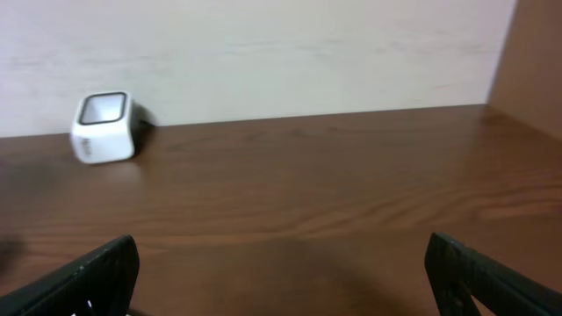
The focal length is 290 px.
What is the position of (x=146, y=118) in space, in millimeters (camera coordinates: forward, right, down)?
(567, -264, -77)

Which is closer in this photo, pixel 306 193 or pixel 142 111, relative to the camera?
pixel 306 193

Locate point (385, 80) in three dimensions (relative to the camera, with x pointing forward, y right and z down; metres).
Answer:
(0.574, 0.216, -0.155)

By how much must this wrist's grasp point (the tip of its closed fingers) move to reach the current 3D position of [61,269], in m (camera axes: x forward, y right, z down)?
(-0.022, -0.055, -0.006)

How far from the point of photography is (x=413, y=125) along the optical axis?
1.761 ft

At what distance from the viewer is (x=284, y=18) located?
501 millimetres

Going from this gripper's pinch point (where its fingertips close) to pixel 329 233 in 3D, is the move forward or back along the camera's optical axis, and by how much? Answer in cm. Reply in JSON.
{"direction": "forward", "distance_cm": 22.2}

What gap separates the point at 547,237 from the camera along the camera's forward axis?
0.984 ft

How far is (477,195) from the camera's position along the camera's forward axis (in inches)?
14.19

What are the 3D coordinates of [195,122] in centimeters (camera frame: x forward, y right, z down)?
(58.1, -17.0, -7.0)

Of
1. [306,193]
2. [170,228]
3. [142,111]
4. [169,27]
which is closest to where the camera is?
[170,228]

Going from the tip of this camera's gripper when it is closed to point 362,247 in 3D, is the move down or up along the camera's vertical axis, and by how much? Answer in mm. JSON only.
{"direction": "down", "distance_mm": 60}

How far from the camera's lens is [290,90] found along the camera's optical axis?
0.566m

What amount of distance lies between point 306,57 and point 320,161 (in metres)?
0.216

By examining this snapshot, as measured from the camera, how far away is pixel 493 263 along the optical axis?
0.229 feet

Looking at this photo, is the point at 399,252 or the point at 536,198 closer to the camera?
the point at 399,252

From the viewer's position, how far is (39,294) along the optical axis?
0.063 metres

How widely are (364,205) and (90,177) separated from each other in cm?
40.2

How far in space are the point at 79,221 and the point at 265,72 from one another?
15.01 inches

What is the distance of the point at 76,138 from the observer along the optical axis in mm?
432

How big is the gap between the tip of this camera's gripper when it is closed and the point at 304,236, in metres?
0.228

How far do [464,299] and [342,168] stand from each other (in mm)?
353

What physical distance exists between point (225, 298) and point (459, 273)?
0.744ft

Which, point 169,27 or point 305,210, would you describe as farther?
point 169,27

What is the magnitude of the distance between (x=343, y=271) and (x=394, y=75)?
44.0 cm

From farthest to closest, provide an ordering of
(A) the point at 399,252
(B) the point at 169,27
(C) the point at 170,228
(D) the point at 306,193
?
1. (B) the point at 169,27
2. (D) the point at 306,193
3. (C) the point at 170,228
4. (A) the point at 399,252

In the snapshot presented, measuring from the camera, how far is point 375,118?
570 mm
